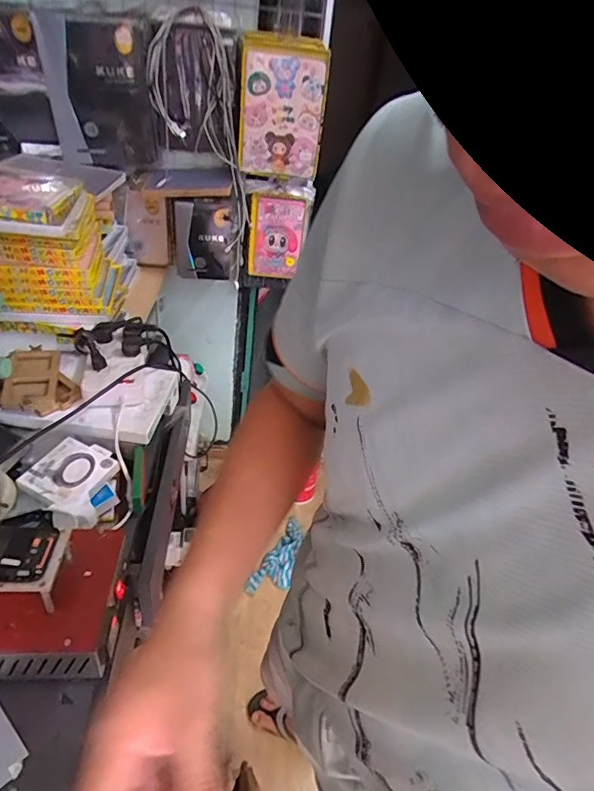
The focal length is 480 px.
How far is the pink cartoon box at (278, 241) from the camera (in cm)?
135.2
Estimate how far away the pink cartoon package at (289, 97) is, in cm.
112.2
